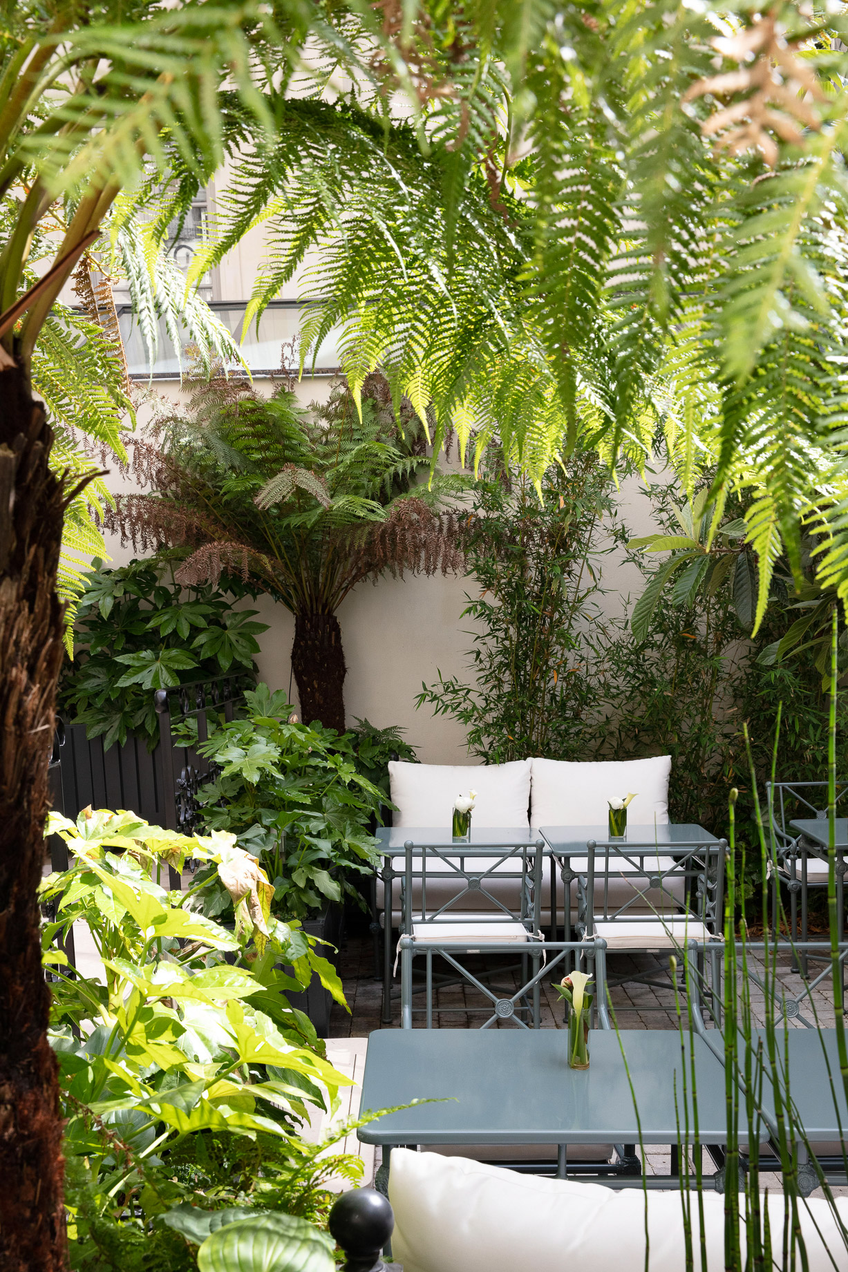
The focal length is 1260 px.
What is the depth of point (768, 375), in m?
1.86
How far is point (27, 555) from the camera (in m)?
2.10
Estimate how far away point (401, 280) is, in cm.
219.4
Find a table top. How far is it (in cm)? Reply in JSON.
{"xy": [533, 1087], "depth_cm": 334.7}
